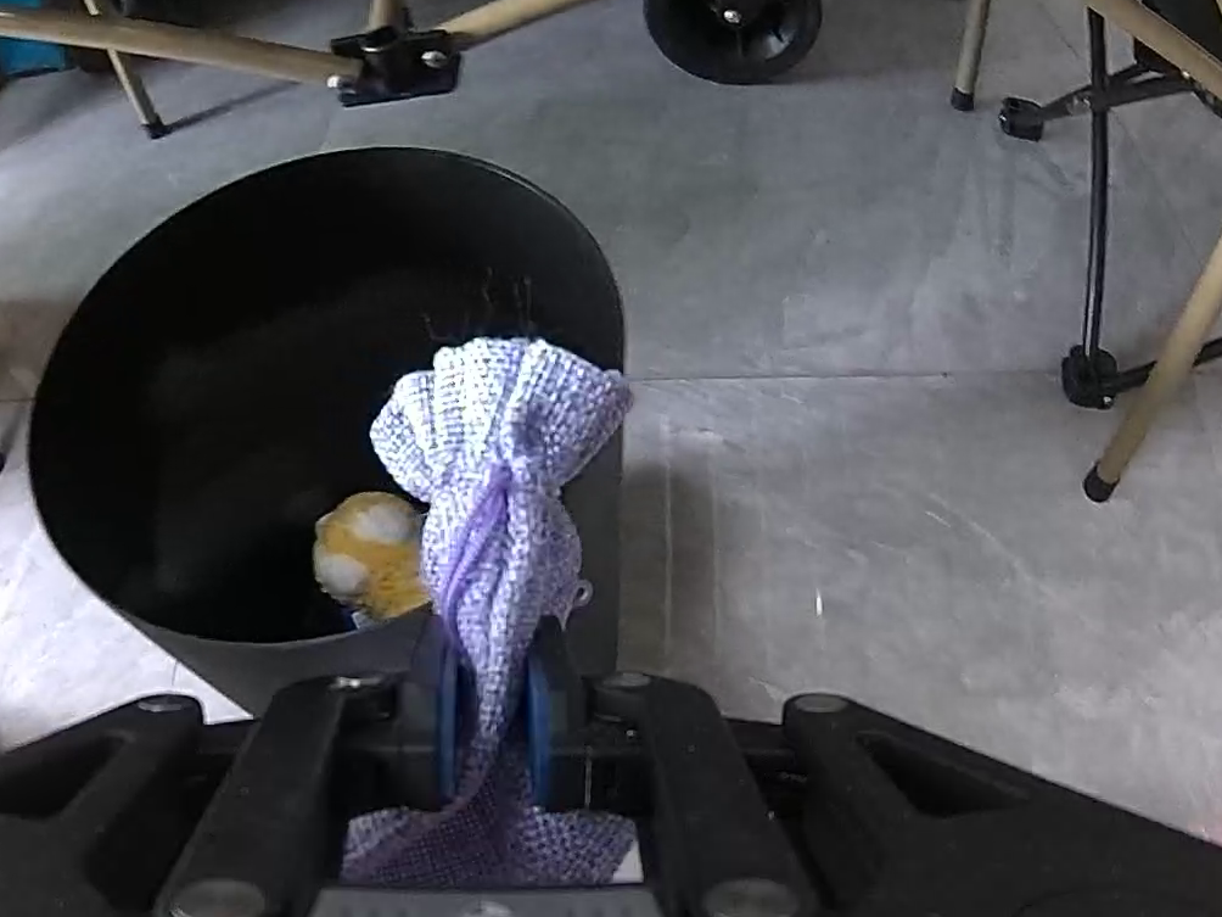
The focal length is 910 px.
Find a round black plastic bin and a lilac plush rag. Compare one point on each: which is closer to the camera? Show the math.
Round black plastic bin: at (213, 389), depth ≈ 41.6 cm
Lilac plush rag: at (503, 421), depth ≈ 13.4 cm
Depths: 13.4 < 41.6
Answer: lilac plush rag
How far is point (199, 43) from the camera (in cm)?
32.6
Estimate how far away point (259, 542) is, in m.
0.475
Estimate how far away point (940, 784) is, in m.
0.072
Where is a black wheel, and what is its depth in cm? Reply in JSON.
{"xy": [733, 21], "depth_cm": 73.5}
